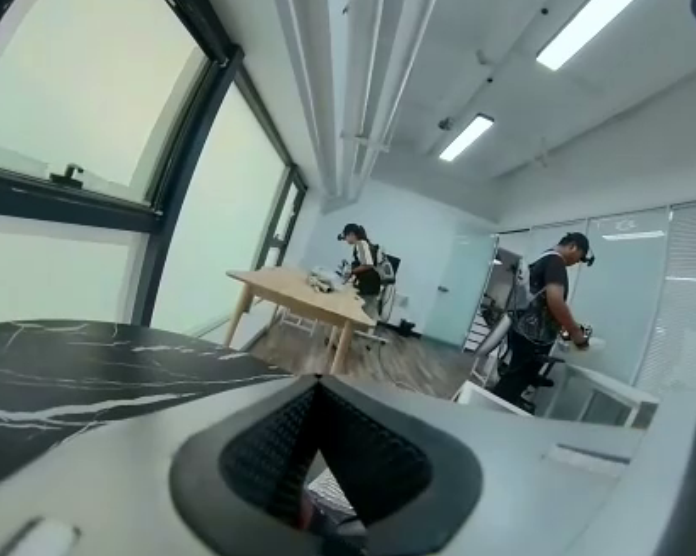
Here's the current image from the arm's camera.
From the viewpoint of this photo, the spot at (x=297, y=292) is 142cm away.
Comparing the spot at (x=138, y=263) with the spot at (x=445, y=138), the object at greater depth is the spot at (x=445, y=138).
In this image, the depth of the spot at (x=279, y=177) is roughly 248cm.
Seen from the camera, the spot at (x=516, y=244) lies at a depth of 418cm.
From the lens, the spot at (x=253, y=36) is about 76cm away.
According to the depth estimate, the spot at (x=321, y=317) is 128cm from the camera.
